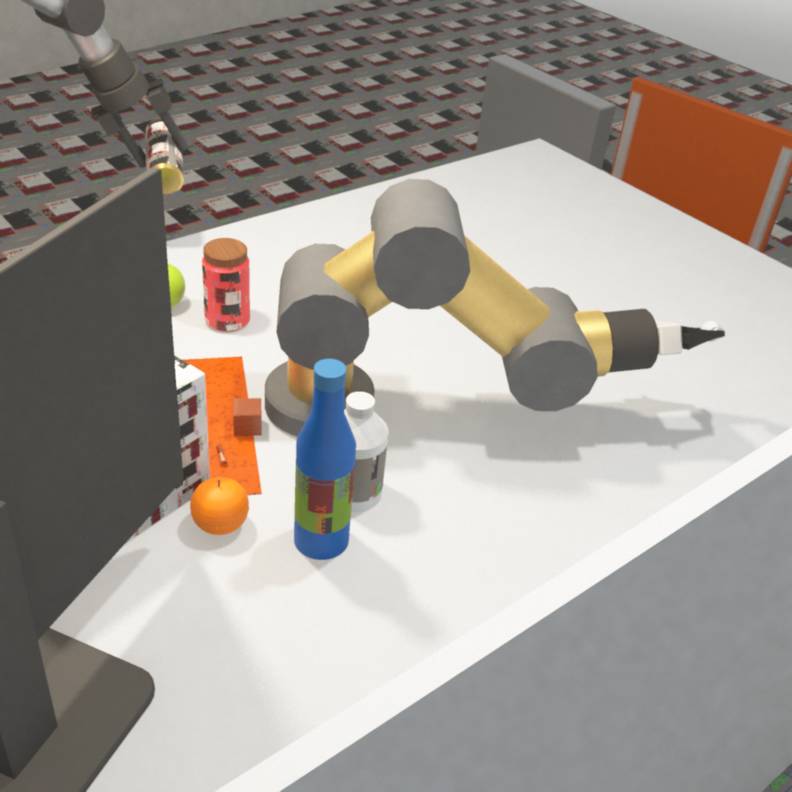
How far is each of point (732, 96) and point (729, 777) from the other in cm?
399.6

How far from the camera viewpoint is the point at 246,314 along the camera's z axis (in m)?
1.33

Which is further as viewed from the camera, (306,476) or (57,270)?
(306,476)

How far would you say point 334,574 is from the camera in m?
1.00

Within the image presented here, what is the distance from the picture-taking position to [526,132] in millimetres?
2712

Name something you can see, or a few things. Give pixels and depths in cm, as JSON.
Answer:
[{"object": "bottle", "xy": [325, 468], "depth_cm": 93.7}, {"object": "block", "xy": [247, 416], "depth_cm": 114.3}]

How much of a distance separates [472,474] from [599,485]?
0.502 feet

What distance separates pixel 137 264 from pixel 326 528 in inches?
13.80

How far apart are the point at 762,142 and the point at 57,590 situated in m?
1.83

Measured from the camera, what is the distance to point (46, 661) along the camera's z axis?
34.68 inches

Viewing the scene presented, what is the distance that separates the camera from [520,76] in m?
2.66

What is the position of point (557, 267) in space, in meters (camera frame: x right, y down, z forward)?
(0.260, -0.207, 1.550)

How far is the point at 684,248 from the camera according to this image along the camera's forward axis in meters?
1.64

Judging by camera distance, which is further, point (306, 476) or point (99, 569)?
point (306, 476)

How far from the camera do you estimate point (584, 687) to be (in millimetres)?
760

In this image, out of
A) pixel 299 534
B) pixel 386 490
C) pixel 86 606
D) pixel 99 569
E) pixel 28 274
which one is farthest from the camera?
pixel 386 490

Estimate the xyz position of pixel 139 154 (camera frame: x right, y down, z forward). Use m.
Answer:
(-0.381, -0.359, 1.432)

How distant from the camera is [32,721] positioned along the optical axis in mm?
788
